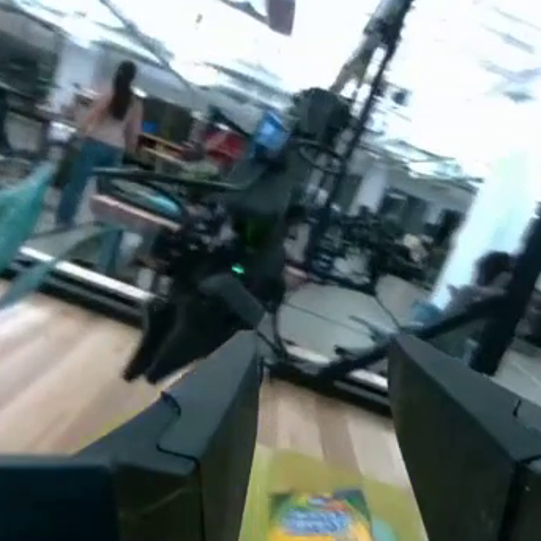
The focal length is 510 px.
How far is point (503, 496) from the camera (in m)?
0.063
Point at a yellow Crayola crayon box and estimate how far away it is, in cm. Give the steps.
Location: (319, 519)
Edge pixels: (272, 518), (369, 518)
Size in the image = 369 − 272 = 97 px
True size ≈ 7.7 cm
Depth = focal length × true size ÷ size in the image = 510 × 7.7 ÷ 97 = 40.5 cm
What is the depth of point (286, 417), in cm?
63.7
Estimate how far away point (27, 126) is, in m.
4.576
